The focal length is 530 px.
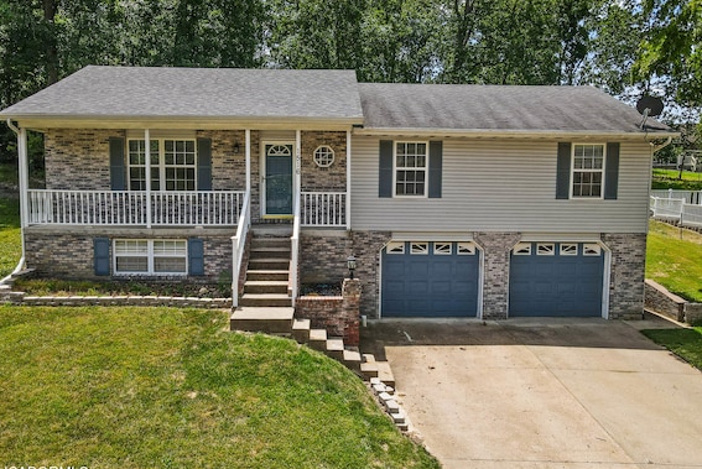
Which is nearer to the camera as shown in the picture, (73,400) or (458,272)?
(73,400)

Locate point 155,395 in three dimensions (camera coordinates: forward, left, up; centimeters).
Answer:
(724, 269, -221)

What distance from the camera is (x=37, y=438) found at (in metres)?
6.28

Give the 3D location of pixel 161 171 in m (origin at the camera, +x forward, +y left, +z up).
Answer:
(12.60, 4.53, 1.51)

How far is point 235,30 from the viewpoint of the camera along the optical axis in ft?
81.4

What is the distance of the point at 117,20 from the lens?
24.5 m

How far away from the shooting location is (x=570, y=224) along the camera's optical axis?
12911 mm

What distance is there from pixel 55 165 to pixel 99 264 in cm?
267

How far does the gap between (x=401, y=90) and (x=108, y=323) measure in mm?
10138

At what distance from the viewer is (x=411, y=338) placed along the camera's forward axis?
37.7 ft

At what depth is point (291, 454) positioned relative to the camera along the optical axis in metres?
6.35

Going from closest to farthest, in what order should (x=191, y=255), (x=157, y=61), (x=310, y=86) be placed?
(x=191, y=255) < (x=310, y=86) < (x=157, y=61)

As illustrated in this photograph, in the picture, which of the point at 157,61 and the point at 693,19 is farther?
the point at 157,61

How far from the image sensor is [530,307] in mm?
13266

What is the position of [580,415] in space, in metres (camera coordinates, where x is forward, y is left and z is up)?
(8.40, -3.62, -2.85)

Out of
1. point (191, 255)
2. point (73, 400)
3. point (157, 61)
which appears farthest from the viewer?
point (157, 61)

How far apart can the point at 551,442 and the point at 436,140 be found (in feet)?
23.9

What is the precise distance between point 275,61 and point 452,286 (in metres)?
20.0

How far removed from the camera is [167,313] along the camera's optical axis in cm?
984

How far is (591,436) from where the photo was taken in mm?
7790

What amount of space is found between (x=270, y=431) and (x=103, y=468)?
1.93 m

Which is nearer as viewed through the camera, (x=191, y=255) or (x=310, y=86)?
(x=191, y=255)

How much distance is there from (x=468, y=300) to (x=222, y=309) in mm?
6114
